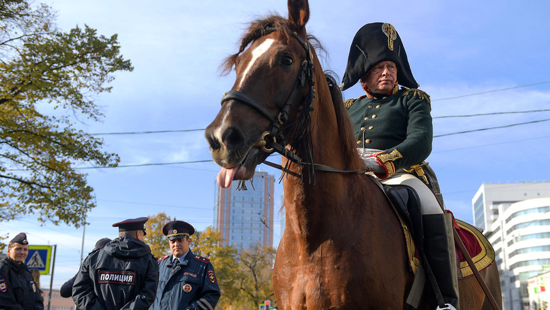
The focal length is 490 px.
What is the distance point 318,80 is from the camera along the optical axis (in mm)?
3631

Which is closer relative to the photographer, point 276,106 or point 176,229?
point 276,106

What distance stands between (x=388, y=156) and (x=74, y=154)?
15.5 m

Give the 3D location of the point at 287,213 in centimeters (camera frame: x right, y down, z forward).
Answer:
(9, 44, 369)

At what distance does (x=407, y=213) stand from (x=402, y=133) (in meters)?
1.00

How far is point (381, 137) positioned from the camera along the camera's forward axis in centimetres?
465

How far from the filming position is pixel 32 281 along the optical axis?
935 cm

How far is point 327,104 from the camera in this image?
12.1ft

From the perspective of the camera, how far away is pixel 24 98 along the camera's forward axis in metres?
16.2

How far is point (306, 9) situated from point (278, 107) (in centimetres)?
86

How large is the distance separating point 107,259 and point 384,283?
12.4 ft

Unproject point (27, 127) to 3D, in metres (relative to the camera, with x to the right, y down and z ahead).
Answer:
(-8.34, -0.92, 16.53)

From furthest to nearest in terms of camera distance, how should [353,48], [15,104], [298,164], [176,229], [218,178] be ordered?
[15,104], [176,229], [353,48], [298,164], [218,178]

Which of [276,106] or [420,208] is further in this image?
[420,208]

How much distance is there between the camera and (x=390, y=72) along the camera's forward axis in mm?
5027

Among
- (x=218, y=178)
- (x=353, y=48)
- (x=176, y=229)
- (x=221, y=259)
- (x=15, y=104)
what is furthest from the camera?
(x=221, y=259)

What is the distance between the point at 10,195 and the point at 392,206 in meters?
16.5

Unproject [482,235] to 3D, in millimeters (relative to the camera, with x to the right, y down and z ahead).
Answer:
(2222, 858, 5254)

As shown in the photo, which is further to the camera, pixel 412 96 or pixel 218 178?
pixel 412 96

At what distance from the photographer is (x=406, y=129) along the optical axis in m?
4.65

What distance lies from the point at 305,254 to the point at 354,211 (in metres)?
0.48

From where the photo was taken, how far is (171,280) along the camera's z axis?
23.2ft

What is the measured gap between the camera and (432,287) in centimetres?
376
